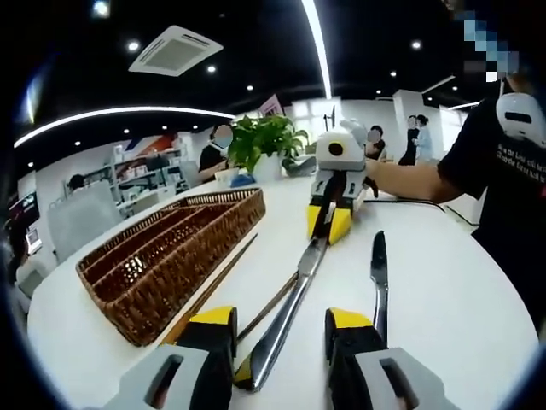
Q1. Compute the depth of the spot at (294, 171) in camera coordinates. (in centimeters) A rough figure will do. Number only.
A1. 78

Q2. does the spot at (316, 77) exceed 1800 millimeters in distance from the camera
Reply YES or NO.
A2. YES.

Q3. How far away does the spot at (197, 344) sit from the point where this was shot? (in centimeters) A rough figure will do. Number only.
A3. 6

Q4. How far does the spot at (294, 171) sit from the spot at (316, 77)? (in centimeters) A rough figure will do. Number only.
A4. 388

